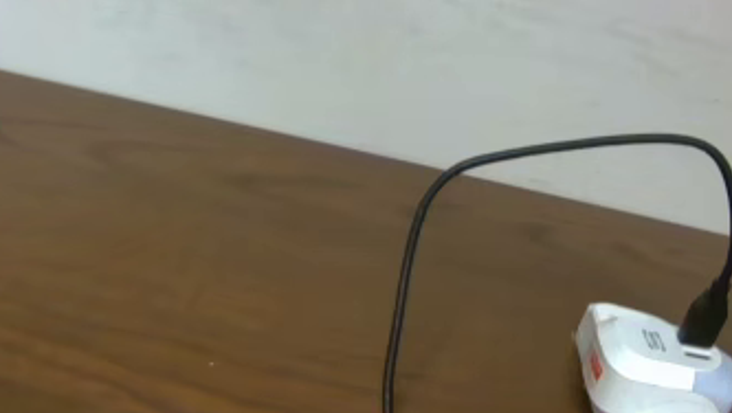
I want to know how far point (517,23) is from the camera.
56.8 centimetres
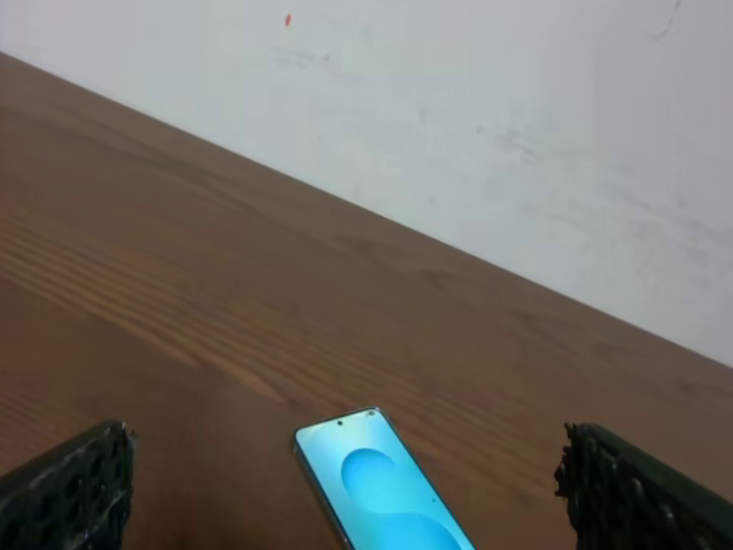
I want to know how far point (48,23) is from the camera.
57.4 centimetres
